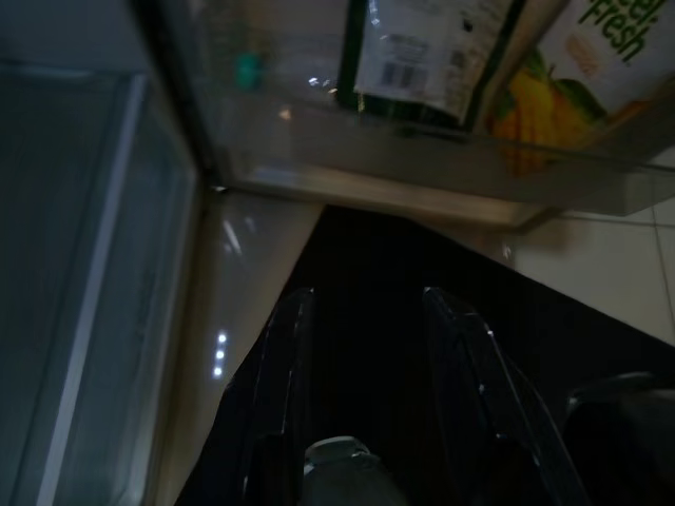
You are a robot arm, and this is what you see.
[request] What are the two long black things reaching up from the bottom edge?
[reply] Gripper fingers
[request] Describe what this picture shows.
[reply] A dim view past black gripper fingers shows a fridge-like compartment with its clear door shelf holding packaged goods, above a pale tiled floor with a large black shape across it.
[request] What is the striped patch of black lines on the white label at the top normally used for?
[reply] It is a barcode, which is scanned to identify a product.
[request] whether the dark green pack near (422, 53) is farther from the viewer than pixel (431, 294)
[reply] yes
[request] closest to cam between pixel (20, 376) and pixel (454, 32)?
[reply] Pixel (454, 32) is the nearer one.
